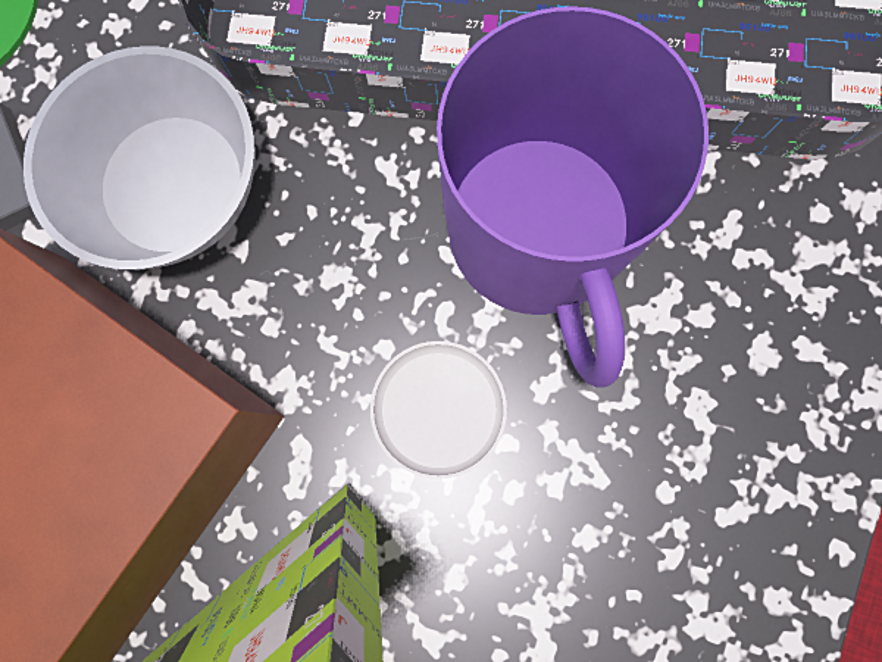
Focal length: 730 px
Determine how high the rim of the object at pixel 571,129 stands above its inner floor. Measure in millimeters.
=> 108
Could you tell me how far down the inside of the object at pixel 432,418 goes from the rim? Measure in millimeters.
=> 10
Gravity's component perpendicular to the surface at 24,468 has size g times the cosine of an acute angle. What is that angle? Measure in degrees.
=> 0
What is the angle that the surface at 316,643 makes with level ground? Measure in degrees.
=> 78
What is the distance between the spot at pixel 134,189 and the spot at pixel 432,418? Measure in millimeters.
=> 188
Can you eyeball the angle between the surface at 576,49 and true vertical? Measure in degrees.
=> 0
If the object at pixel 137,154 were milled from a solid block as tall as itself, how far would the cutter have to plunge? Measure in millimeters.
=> 38
